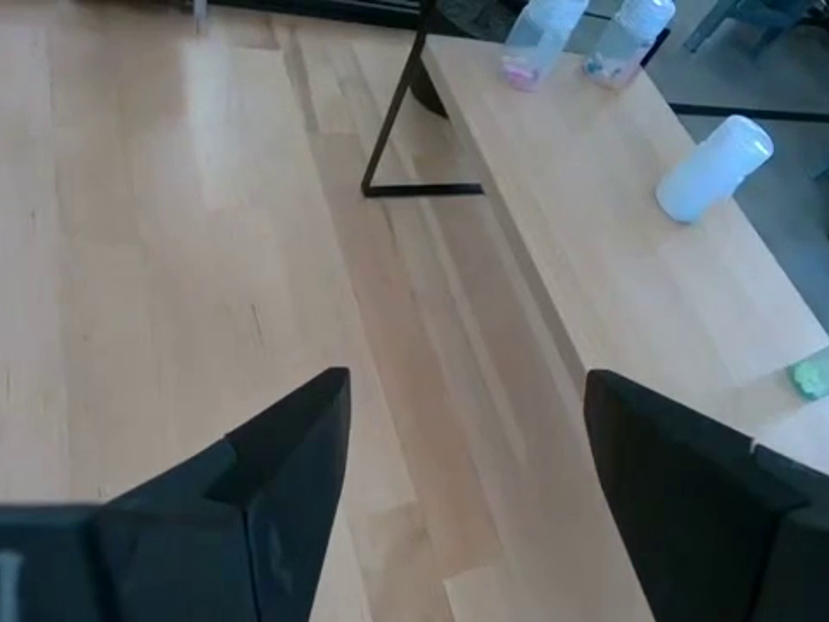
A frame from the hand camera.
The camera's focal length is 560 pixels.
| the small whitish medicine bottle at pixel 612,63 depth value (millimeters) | 399 |
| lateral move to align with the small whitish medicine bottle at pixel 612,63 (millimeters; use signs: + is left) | -130 |
